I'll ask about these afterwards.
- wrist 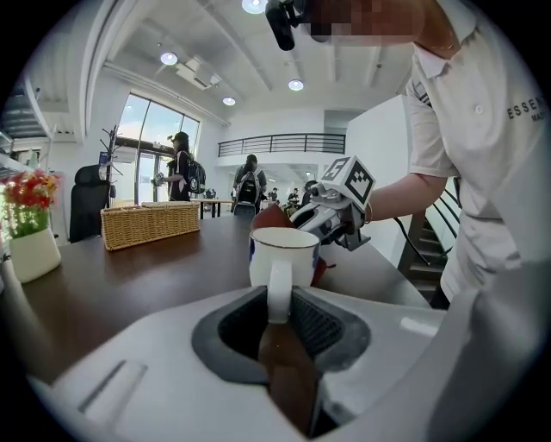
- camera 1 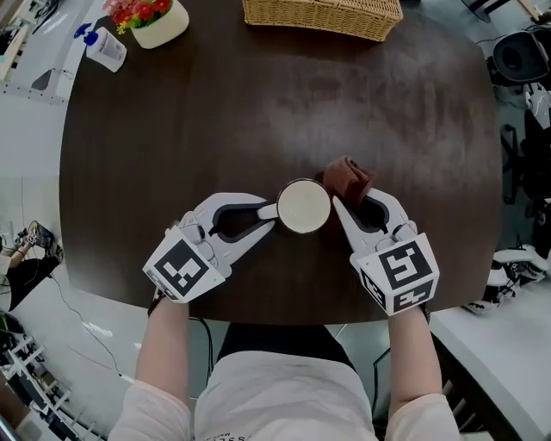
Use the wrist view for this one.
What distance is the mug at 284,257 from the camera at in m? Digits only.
0.119
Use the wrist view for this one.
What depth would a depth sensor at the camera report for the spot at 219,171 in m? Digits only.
6.020
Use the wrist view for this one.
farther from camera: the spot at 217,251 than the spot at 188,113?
No
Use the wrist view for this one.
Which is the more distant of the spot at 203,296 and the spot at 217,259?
spot at 217,259
